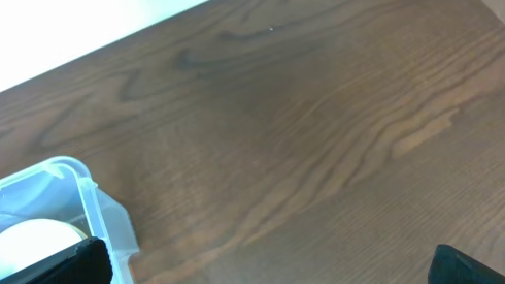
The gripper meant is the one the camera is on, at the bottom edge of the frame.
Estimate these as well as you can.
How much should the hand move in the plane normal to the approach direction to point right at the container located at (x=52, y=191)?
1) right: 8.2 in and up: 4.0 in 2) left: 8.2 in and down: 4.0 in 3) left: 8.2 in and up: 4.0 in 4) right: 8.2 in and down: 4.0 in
2
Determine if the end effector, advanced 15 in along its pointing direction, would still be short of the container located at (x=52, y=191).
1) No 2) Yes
1
